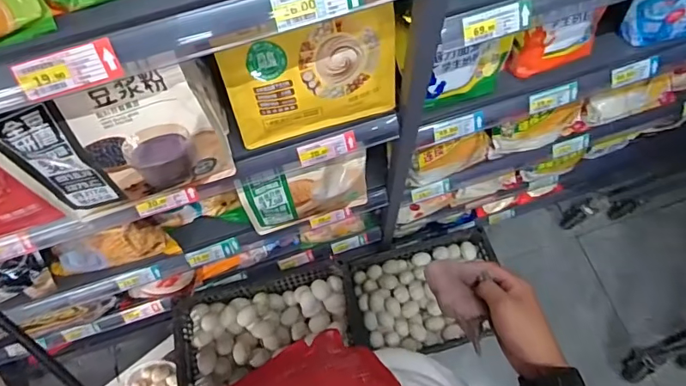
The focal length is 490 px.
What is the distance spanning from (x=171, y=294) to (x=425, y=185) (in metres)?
0.68

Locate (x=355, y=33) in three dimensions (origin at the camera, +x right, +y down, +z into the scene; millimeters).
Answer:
(16, -213, 659)

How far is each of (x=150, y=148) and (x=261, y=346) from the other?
0.78 m

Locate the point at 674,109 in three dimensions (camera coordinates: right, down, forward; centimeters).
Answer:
(81.7, -20.6, 123.1)

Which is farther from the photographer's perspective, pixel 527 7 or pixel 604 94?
pixel 604 94

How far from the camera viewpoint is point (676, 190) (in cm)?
148.0

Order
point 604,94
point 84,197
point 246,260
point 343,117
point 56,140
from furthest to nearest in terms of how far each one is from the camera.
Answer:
1. point 246,260
2. point 604,94
3. point 343,117
4. point 84,197
5. point 56,140

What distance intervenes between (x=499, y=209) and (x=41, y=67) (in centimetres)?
136.7

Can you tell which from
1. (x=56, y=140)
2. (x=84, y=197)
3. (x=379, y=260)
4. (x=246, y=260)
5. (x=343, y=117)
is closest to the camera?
(x=56, y=140)

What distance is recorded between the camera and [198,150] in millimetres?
669

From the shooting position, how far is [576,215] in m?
1.60

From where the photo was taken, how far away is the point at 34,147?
0.57 m

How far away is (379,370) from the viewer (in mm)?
444

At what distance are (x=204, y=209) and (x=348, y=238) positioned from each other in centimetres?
43.8

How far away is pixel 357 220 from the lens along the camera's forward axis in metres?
1.26

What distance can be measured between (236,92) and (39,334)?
0.87 metres

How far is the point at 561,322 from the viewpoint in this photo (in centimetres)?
152.9

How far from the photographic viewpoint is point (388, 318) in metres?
1.41

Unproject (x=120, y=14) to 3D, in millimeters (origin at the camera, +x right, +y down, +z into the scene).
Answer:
(-222, -178, 483)

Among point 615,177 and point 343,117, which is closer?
point 343,117

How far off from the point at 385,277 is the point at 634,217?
81.0 cm

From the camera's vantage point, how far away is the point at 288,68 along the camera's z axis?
2.198 ft

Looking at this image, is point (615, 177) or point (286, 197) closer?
point (286, 197)
